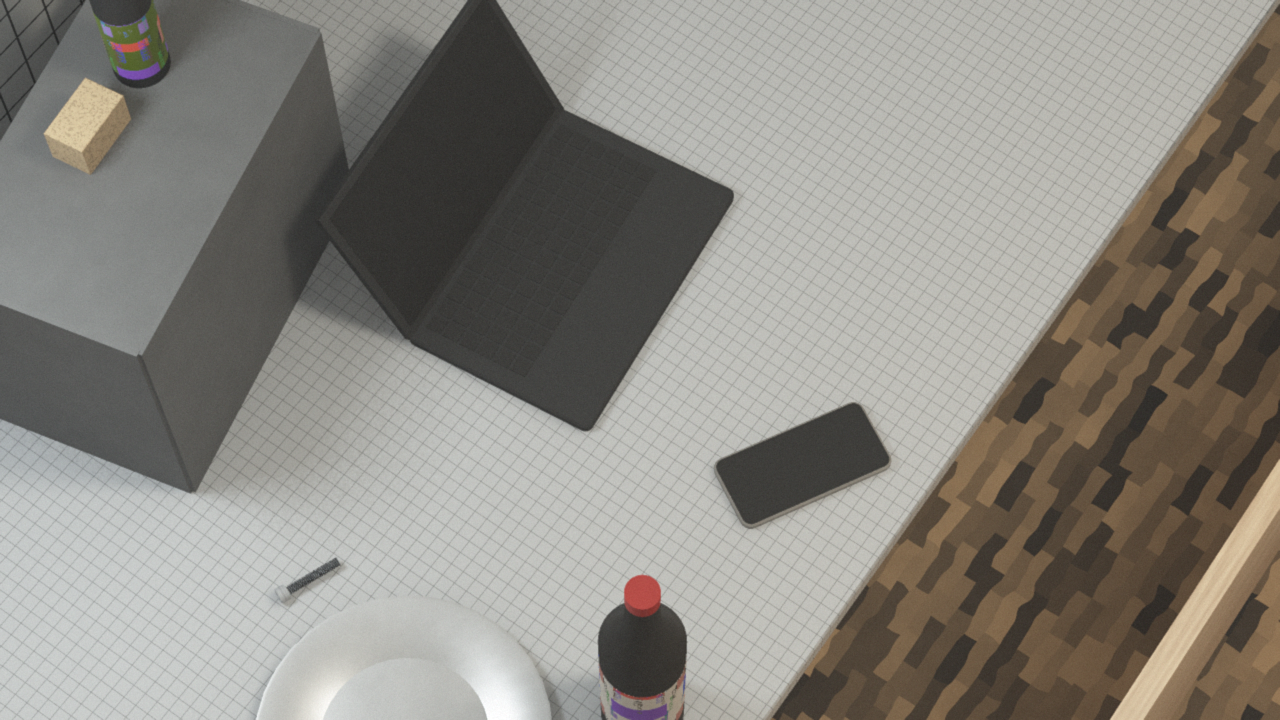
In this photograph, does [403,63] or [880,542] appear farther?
[403,63]

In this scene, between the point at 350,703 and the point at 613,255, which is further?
the point at 613,255

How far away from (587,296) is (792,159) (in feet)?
0.861

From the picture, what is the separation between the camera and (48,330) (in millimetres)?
2218

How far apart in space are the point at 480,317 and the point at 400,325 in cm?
8.0

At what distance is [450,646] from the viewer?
2.374 m

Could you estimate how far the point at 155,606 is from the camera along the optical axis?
2401 millimetres

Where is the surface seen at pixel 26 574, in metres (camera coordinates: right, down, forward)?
(-0.574, 0.201, 2.416)

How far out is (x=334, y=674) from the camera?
7.755 feet

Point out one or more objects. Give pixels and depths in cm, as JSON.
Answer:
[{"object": "laptop", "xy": [517, 225], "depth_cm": 256.5}, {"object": "bolt", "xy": [305, 580], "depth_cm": 240.1}]

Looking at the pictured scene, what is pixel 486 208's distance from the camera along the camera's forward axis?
2561mm

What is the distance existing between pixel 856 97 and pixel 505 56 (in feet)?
1.216

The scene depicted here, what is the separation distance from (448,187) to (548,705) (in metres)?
0.520

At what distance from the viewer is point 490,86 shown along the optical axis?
253.0 cm

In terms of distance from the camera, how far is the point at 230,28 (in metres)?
2.334

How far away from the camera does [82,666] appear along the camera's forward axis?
2376mm

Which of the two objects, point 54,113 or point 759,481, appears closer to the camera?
point 54,113

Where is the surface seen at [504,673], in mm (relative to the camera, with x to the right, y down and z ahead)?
(-124, 286, 2360)
